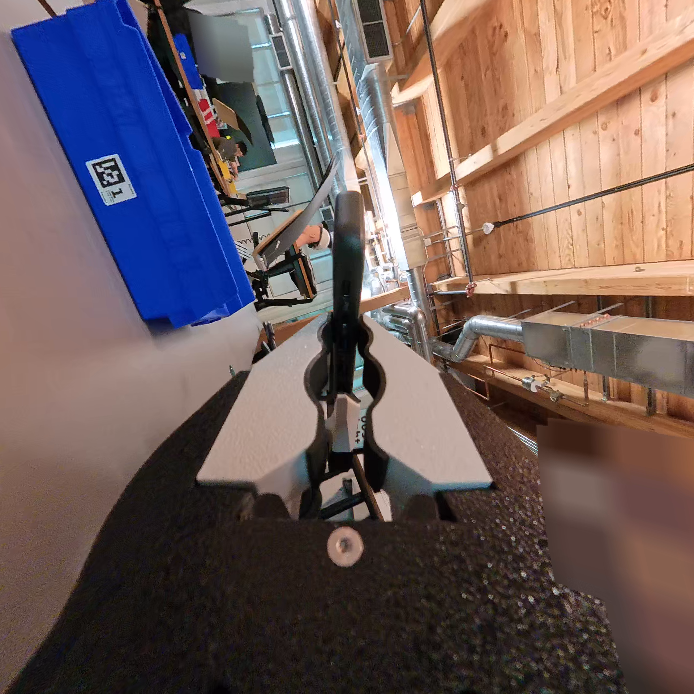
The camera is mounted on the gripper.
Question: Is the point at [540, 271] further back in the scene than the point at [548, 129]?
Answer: yes

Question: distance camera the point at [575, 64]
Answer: Roughly 212 centimeters from the viewpoint.

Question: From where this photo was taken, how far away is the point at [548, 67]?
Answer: 229 centimeters, roughly.

